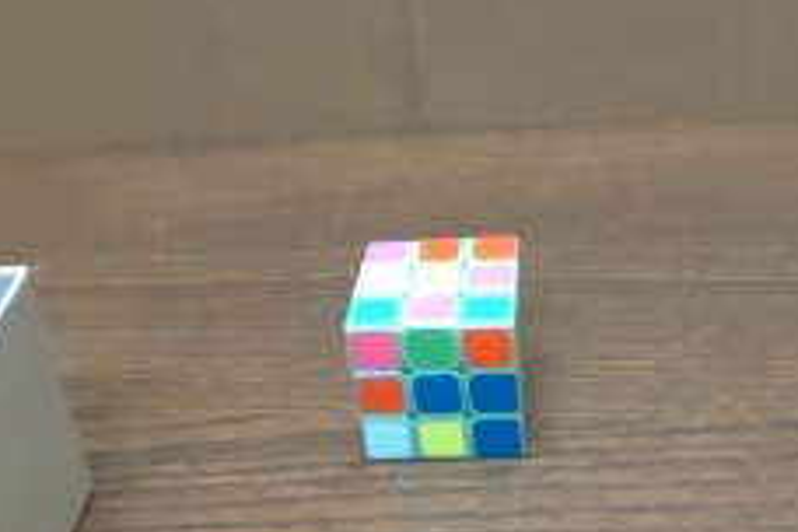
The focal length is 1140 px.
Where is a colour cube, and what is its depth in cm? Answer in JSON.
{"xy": [432, 327], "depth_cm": 36.7}
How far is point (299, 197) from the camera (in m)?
0.589
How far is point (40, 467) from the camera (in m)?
0.354
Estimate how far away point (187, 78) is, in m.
0.645
